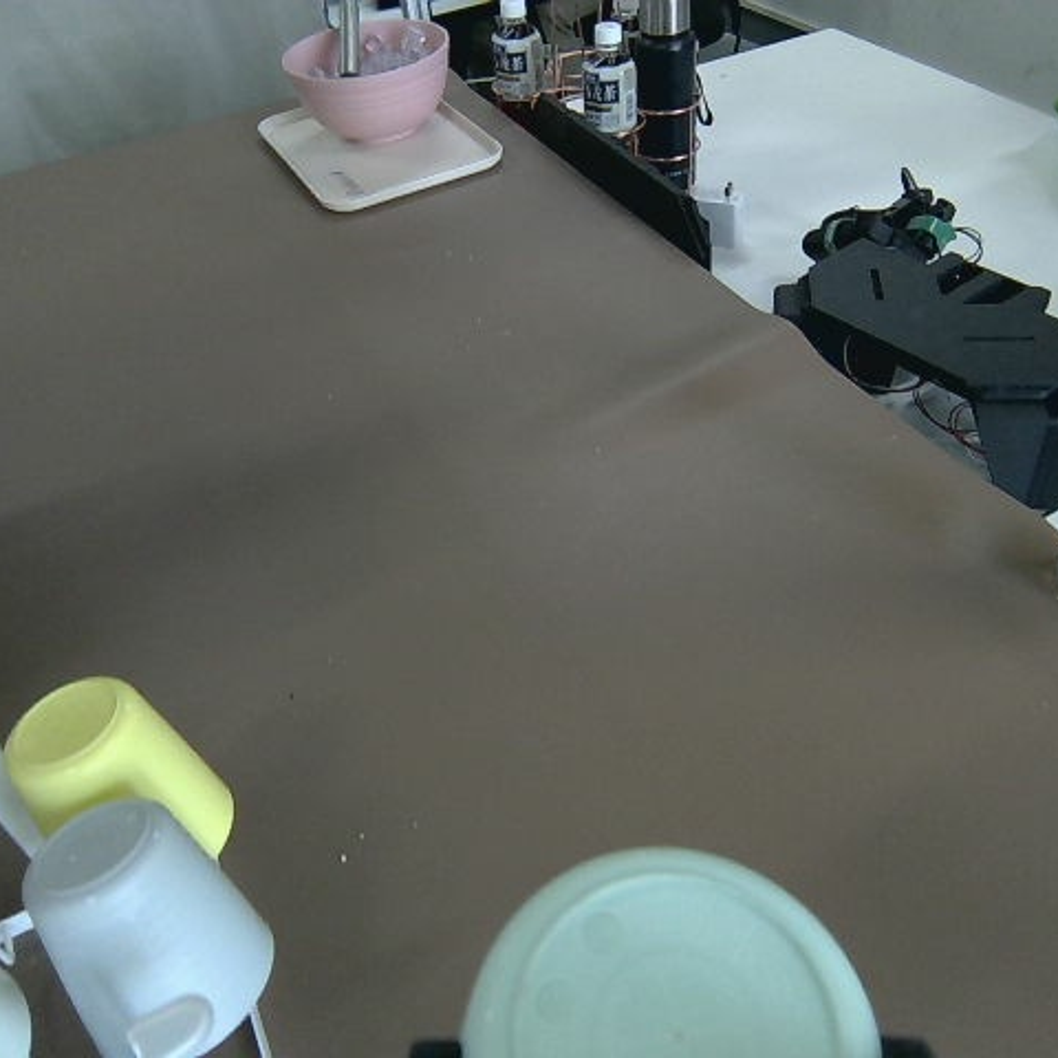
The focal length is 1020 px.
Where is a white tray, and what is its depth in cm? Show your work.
Location: (347, 175)
Edge pixels: (286, 161), (500, 151)
Size in pixels = √((500 - 286)² + (161 - 151)²) = 214 px
Physical size ≈ 25.8 cm
Distance from the camera = focal length · physical size / size in pixels = 1020 · 25.8 / 214 = 123.0 cm
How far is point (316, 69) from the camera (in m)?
1.279
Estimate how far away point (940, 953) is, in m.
0.485
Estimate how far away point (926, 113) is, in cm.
137.8
